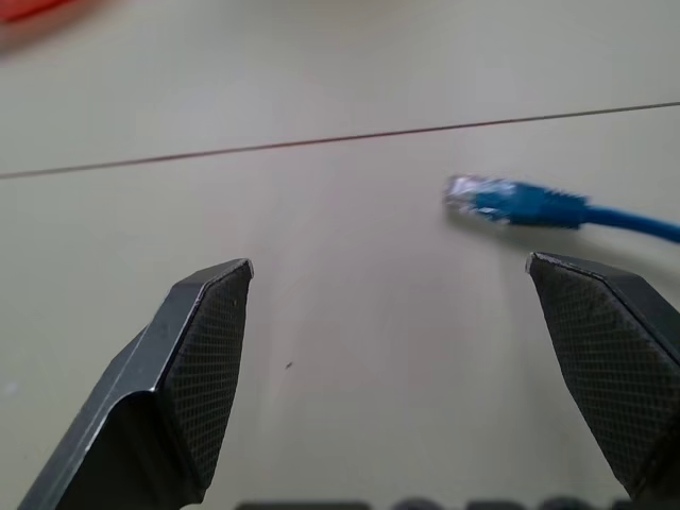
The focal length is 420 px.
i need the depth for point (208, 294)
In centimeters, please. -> Approximately 7.6 centimeters.
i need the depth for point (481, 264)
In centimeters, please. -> Approximately 12.9 centimeters.
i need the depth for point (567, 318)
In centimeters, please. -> Approximately 8.4 centimeters.
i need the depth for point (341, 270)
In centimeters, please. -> Approximately 13.8 centimeters.
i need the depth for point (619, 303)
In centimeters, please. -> Approximately 7.0 centimeters.
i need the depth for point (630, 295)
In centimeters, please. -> Approximately 7.0 centimeters.
